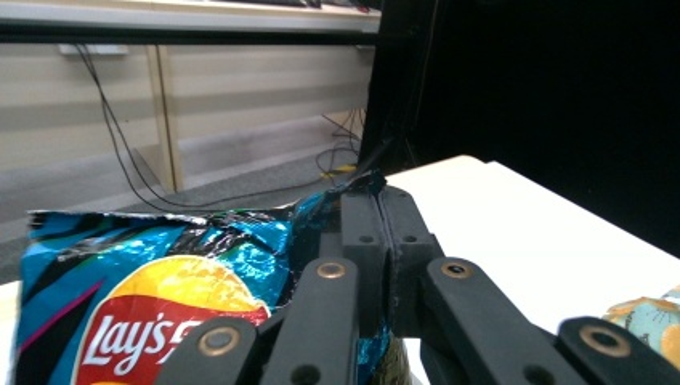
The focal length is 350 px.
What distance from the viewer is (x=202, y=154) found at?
5.345 ft

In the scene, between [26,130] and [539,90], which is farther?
[539,90]

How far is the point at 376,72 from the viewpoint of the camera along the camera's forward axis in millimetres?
1369

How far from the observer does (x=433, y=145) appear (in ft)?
5.471

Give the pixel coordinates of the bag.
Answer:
(161, 289)

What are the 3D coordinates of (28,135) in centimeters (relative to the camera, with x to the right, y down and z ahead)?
(-94.1, -17.3, 104.0)

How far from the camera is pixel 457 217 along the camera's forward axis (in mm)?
477

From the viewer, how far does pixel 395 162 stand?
1.660m

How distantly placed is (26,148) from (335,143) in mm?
1449

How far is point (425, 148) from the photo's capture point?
1.683 meters

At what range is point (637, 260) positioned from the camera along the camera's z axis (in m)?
0.461

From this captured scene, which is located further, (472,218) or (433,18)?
(433,18)

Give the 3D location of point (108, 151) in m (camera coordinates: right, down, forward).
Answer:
(-0.818, -0.146, 1.218)

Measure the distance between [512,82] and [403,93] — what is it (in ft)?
1.385

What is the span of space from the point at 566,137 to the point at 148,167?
1612 millimetres

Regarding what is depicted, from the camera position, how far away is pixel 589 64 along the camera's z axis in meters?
1.149

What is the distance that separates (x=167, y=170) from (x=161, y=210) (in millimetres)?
169

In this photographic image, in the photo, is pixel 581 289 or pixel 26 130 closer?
pixel 581 289
